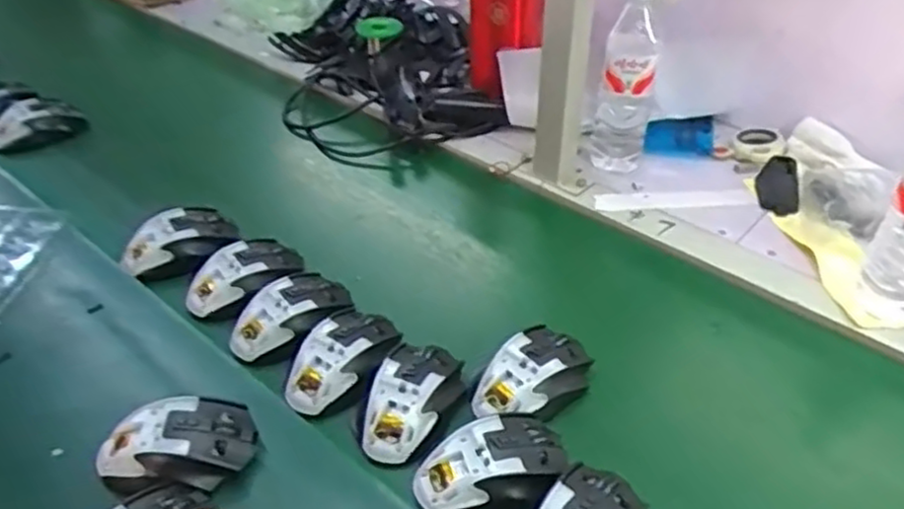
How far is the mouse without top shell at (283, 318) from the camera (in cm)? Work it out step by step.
Opposite edges: (233, 355), (337, 282)
Actual size ≈ 12.0 cm
Size in the image = √((337 - 233)² + (355 - 282)²) = 127 px
Focal length ≈ 720 px
Depth = focal length · actual size / size in the image = 720 · 12.0 / 127 = 68.0 cm
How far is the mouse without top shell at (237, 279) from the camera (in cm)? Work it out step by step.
Opposite edges: (188, 312), (287, 246)
Actual size ≈ 12.0 cm
Size in the image = √((287 - 188)² + (312 - 246)²) = 119 px
Depth = focal length · actual size / size in the image = 720 · 12.0 / 119 = 72.6 cm
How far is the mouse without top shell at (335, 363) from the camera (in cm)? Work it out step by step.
Opposite edges: (378, 315), (295, 411)
Actual size ≈ 11.3 cm
Size in the image = √((378 - 295)² + (411 - 315)²) = 127 px
Depth = focal length · actual size / size in the image = 720 · 11.3 / 127 = 64.1 cm
